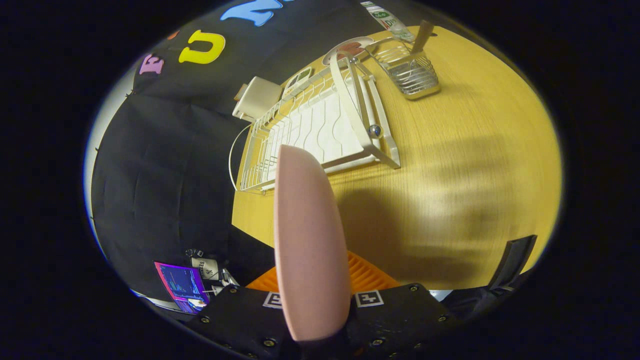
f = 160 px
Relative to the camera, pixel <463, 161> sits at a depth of 5.8 inches.
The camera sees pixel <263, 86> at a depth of 20.9 inches.
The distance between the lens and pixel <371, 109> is 9.3 inches.
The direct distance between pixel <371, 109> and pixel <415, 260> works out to 10.6 inches.
